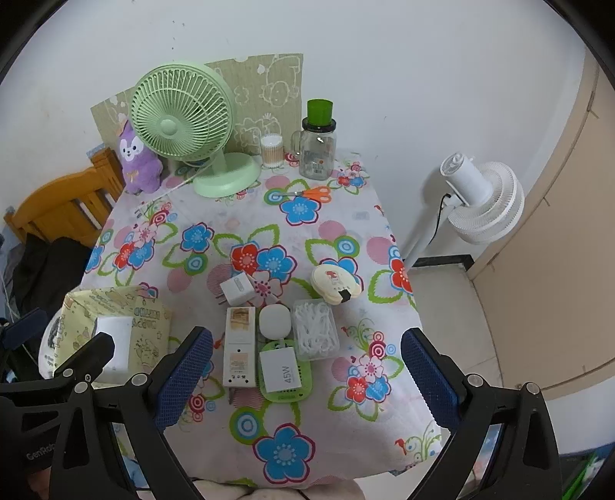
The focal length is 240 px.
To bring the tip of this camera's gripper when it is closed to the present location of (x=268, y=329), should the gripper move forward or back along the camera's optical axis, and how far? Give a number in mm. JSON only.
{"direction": "forward", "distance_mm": 202}

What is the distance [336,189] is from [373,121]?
0.824ft

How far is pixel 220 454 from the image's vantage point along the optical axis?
23.7cm

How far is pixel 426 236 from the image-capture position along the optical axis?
0.759 meters

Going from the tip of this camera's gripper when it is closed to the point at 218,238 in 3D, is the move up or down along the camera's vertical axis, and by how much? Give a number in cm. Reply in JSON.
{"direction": "up", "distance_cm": 8.5}

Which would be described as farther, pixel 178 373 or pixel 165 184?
pixel 165 184

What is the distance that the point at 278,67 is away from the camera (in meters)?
0.409

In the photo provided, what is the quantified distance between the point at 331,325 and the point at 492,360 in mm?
1293

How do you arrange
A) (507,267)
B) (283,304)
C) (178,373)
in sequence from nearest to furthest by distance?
(178,373) < (283,304) < (507,267)

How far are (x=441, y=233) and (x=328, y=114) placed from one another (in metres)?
0.911

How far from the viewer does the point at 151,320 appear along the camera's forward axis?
11.05 inches

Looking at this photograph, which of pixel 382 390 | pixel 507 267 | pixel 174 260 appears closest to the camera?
pixel 382 390

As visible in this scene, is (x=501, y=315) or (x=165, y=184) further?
(x=501, y=315)

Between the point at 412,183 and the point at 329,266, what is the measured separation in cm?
56.3

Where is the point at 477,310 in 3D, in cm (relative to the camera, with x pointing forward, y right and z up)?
(112.6, 103.1, -28.2)

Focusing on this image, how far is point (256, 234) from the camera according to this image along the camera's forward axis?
1.464 ft

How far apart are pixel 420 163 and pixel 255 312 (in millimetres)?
691

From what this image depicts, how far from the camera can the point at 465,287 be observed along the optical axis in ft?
3.953

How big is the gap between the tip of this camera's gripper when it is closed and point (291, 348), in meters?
0.189

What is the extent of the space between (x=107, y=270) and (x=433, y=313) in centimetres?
138.1

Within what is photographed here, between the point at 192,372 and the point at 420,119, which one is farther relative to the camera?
the point at 420,119

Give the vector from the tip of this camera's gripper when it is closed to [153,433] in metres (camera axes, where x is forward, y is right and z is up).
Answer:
(-0.086, -0.044, -0.012)

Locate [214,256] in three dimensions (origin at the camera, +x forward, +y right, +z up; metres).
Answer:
(0.417, -0.169, 0.012)

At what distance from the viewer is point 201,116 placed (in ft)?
0.997

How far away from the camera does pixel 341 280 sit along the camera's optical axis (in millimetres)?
378

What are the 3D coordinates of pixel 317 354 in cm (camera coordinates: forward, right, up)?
(30.7, 1.6, -12.4)

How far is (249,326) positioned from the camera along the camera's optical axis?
0.327m
